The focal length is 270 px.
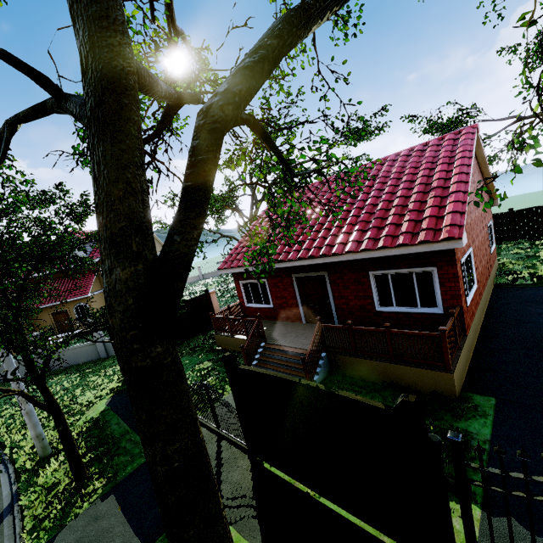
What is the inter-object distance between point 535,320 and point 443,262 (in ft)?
15.2

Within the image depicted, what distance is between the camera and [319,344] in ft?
31.2

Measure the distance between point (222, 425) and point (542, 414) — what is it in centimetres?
726

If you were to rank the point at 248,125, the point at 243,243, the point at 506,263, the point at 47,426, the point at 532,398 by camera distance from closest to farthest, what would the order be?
the point at 248,125 → the point at 532,398 → the point at 47,426 → the point at 243,243 → the point at 506,263

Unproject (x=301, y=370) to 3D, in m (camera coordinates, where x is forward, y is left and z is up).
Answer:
(8.93, -0.99, -3.25)

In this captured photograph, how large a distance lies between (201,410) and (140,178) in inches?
335

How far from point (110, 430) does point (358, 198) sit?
1219 cm

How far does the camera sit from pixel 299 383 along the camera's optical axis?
463cm

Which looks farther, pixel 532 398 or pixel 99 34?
pixel 532 398

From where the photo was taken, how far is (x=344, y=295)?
33.1ft

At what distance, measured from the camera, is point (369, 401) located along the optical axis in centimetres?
380

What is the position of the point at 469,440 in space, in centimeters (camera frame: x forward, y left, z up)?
(545, -398, -340)

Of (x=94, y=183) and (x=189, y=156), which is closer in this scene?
(x=94, y=183)

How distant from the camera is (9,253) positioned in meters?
5.98

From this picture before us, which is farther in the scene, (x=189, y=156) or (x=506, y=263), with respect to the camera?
(x=506, y=263)

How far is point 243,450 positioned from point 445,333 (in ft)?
18.4

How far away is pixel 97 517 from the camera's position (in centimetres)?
594

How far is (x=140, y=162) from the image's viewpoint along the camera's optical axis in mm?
2141

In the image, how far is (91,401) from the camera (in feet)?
37.5

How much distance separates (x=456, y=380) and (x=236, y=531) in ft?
18.9

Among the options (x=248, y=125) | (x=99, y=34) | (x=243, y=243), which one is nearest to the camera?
(x=99, y=34)

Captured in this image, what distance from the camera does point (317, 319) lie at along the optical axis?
28.5 feet

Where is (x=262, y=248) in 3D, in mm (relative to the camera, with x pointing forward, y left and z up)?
(5543, 182, 476)
